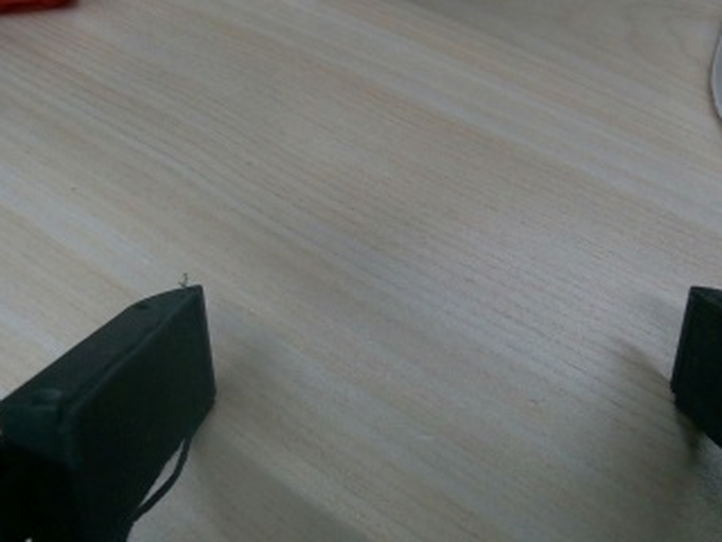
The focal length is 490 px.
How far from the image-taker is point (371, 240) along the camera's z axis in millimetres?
113

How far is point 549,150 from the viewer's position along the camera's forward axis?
0.399ft

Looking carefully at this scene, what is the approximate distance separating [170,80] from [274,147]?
0.040 metres

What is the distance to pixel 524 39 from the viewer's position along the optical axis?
141 mm

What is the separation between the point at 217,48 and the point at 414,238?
3.37 inches

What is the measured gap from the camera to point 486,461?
0.089 m

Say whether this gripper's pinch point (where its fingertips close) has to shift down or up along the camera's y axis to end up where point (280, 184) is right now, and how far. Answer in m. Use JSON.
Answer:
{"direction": "up", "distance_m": 0.028}

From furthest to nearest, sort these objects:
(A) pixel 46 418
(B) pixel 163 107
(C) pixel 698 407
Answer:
(B) pixel 163 107
(C) pixel 698 407
(A) pixel 46 418

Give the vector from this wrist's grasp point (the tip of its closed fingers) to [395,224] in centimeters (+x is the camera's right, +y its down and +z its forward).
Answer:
(-0.9, -1.7, 0.3)

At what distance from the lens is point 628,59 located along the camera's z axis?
13.5 cm

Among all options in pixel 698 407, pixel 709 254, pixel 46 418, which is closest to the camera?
pixel 46 418

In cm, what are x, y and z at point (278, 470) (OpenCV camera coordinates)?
(-1.5, 3.7, 9.1)

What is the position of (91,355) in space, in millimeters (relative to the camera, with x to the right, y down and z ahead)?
(-33, 11, 63)

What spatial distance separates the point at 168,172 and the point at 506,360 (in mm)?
92

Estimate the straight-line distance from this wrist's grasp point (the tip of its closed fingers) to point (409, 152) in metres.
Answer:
0.039

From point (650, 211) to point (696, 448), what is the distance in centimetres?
5.4

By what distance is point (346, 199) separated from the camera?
11.8 cm

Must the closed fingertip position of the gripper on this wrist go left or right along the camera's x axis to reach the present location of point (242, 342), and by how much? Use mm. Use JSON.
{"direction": "left", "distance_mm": 42}

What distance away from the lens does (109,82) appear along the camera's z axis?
5.58 inches

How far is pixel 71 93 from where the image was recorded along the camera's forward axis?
0.461 feet

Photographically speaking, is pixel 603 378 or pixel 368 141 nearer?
pixel 603 378

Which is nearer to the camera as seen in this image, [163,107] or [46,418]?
[46,418]

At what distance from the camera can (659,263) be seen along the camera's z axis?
0.105 m

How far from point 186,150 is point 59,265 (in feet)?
0.131

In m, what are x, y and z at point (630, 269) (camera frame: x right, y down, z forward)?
(0.060, 0.000, 0.105)

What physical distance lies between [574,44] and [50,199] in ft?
0.481

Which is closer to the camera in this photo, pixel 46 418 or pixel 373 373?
pixel 46 418
